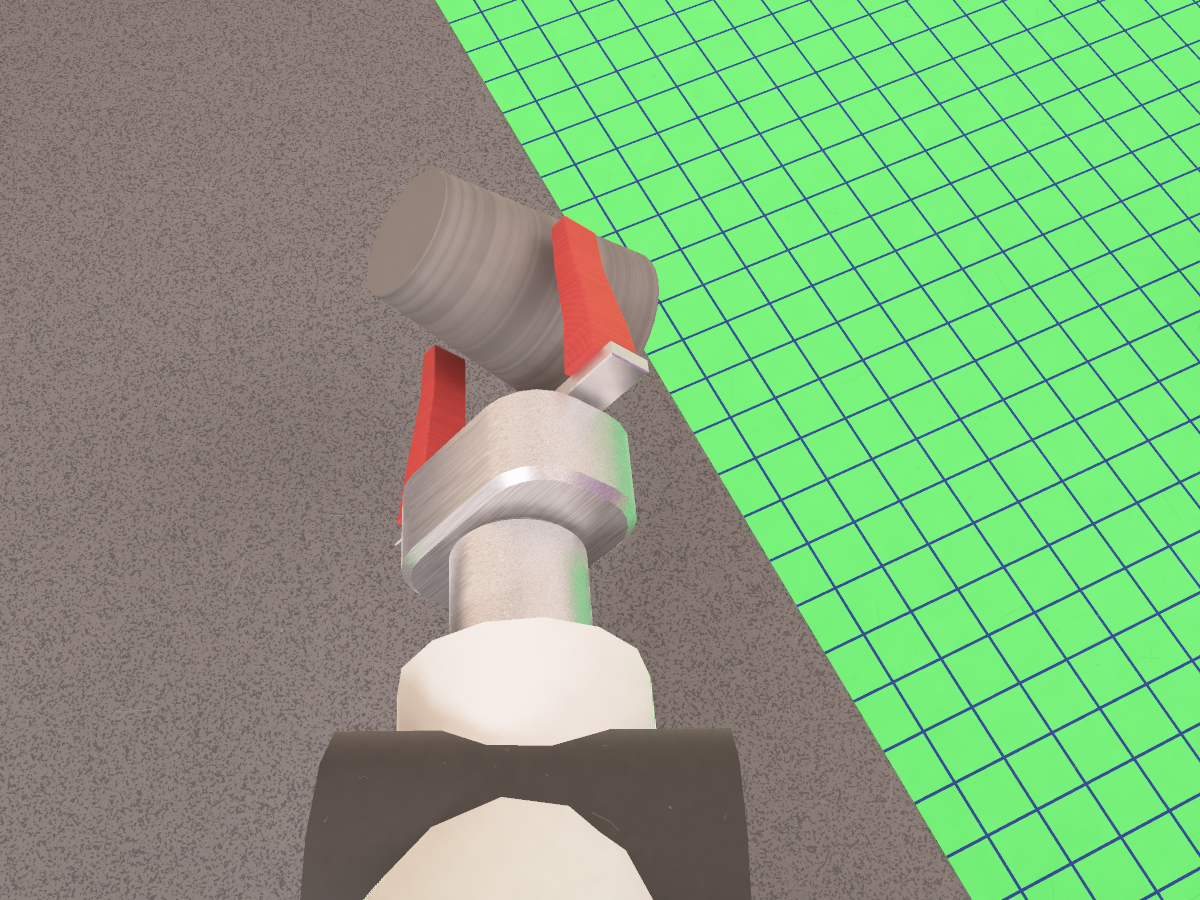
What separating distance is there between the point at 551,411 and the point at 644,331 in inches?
3.81

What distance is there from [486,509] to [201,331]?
0.290 m

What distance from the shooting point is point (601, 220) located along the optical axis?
1517 mm

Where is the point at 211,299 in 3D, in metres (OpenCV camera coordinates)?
(-0.186, -0.072, 0.682)

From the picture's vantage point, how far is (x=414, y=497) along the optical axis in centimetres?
46.9

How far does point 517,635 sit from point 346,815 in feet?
0.234

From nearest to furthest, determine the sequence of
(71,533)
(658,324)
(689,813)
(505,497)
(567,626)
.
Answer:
(689,813) < (567,626) < (505,497) < (71,533) < (658,324)

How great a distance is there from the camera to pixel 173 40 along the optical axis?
0.762 m

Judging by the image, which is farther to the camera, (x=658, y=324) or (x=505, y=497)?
(x=658, y=324)

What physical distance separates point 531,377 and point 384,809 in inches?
8.53

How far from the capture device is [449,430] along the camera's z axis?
531 millimetres

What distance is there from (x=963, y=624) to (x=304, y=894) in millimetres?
1044

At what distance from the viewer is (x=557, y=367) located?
0.525 metres

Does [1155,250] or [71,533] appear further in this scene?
[1155,250]

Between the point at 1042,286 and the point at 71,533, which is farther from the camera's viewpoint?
the point at 1042,286

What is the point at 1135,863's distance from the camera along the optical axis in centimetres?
119.7

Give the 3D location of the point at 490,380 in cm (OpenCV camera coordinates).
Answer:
(-5.1, -3.2, 66.1)

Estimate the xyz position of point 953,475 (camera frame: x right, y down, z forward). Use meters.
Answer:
(0.340, 0.025, 1.372)

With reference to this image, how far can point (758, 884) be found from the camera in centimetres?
55.2

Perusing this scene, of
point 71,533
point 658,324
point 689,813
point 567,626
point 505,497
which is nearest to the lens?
point 689,813

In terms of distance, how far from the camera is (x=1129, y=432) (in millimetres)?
1395

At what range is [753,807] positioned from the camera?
566mm

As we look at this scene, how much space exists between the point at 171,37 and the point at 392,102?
0.130m
